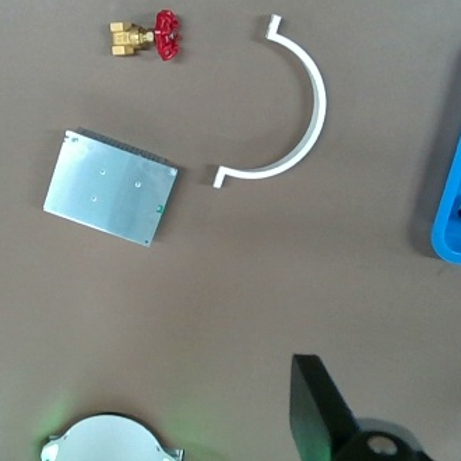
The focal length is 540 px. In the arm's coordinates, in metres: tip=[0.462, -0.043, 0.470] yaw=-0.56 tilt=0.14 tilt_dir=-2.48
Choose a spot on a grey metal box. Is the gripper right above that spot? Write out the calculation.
Grey metal box: at (109, 186)
Going straight down, the gripper lands at: (175, 143)
Gap right in the picture ~ -0.073 m
Gap up in the picture ~ -0.042 m
Picture right, in the arm's axes = (cos(yaw), sin(yaw)) = (cos(-0.56), sin(-0.56)) = (0.847, -0.531)
Picture up, in the arm's axes = (-sin(yaw), cos(yaw)) = (0.531, 0.847)
Move = gap right * picture right + gap up * picture up = -0.073 * (0.847, -0.531) + (-0.042) * (0.531, 0.847) = (-0.084, 0.003) m
Goal = tip + move = (0.462, -0.043) + (-0.084, 0.003) = (0.378, -0.040) m
Length of the move = sqrt((-0.084)**2 + 0.003**2) = 0.084 m
Lined up (within 0.02 m)? 0.084 >= 0.02, so no
